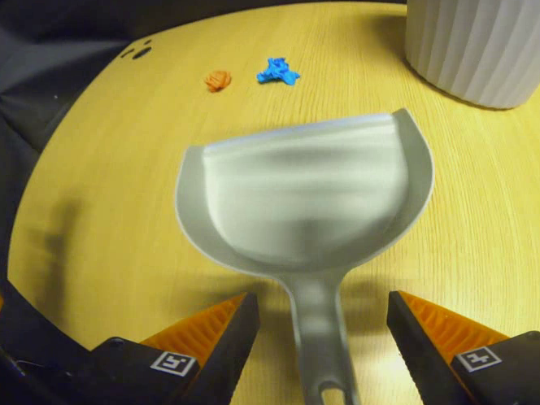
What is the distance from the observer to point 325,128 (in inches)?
8.97

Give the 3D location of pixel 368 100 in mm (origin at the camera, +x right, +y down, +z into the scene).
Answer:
(108, -131, 256)

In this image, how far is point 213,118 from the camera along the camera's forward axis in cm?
30.4

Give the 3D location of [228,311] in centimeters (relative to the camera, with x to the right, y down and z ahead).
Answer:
(-2.6, 6.9, 13.3)

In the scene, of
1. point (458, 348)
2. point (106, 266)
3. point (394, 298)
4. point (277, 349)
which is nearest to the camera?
point (458, 348)

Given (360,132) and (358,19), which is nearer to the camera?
(360,132)

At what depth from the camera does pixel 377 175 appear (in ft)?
0.693

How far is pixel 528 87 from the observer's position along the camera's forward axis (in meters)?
0.147

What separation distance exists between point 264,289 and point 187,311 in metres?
0.082

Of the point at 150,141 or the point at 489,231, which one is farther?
the point at 150,141

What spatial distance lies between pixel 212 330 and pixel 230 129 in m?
0.241

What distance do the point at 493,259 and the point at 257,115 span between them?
297 mm

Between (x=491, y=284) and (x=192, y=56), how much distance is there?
1.847 feet

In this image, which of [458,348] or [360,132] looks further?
[360,132]

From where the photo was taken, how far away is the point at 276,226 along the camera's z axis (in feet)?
0.724

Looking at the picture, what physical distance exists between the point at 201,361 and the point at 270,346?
116mm

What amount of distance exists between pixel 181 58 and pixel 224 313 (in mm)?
479

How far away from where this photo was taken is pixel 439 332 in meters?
0.088

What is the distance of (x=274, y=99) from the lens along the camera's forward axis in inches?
11.48

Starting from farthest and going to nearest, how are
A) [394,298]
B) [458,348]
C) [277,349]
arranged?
[277,349]
[394,298]
[458,348]

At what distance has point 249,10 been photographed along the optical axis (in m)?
0.445

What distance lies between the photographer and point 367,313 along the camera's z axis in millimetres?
174

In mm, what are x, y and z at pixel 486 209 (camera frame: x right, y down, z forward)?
(190, 11, 172)
